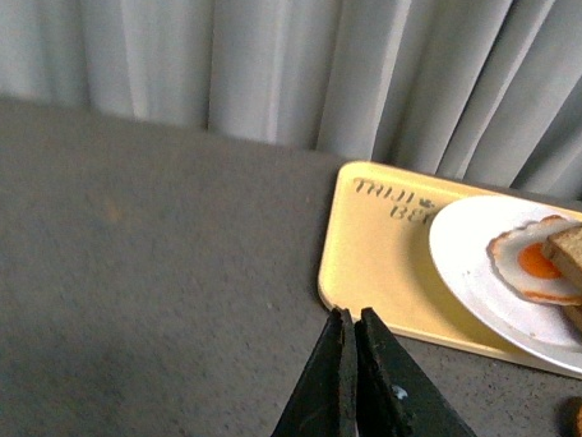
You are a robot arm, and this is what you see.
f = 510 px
**Question:** From where this photo was taken, how far away is the point at (272, 375)? No need to be exact.
**Answer:** 0.33 m

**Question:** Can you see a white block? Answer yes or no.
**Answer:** No

